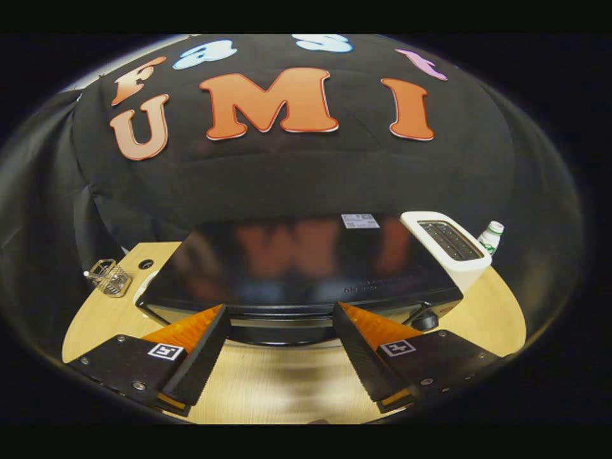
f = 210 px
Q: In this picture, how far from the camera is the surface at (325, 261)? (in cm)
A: 23.7 cm.
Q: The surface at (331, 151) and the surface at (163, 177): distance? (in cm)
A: 48.0 cm.
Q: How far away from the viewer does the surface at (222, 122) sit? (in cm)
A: 40.3 cm.
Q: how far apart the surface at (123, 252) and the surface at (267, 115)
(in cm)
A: 95.7 cm.
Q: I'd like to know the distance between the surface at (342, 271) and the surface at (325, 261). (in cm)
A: 2.6 cm.
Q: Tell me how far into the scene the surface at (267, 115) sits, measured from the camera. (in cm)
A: 39.9 cm.
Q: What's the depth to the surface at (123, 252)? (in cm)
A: 72.1 cm.
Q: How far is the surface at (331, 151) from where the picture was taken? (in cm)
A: 46.7 cm.
